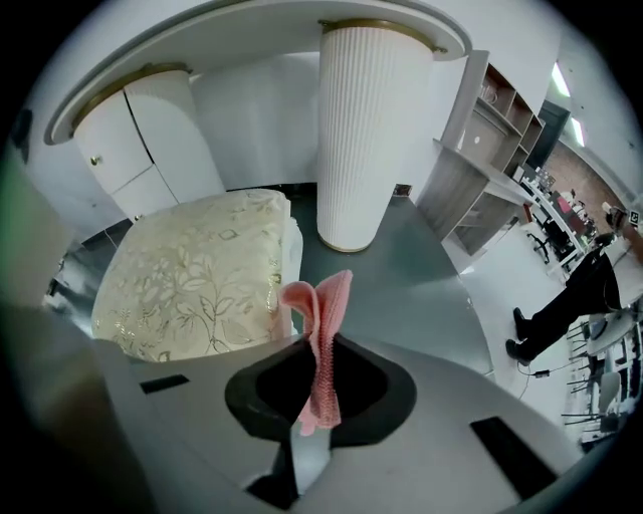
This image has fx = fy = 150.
Weighing point (221,172) against point (213,251) for camera distance, the nearer is point (213,251).
Weighing point (253,186) against point (375,337) for camera distance, the nearer is point (375,337).
Weighing point (333,225) against point (264,237) for camera distance, the nearer is point (264,237).
The z-distance from the camera to point (251,186) is 32.6 inches.
The 3D distance between point (333,225) and point (264,237) comes to 17.6 inches.
Point (221,172) and point (253,186) are 8.2 inches apart.
